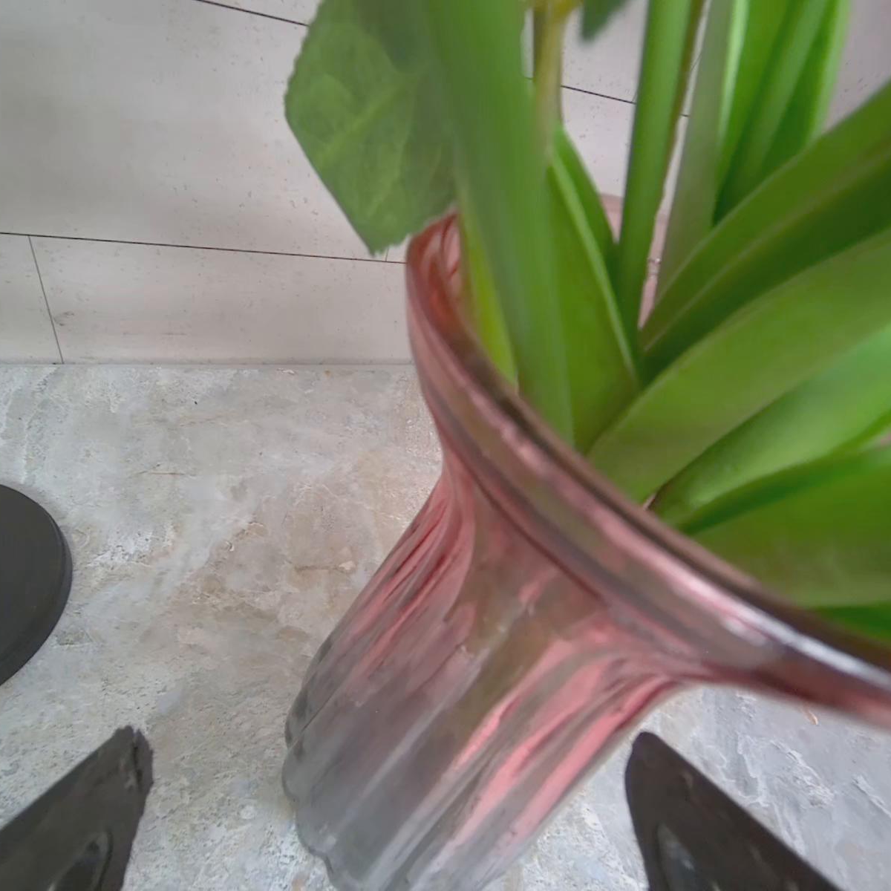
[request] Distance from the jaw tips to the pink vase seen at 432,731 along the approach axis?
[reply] About 2.0 centimeters, forward only.
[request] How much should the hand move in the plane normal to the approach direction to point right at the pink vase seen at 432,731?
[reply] You'd move 1.1 centimeters to the right and 2.4 centimeters down.
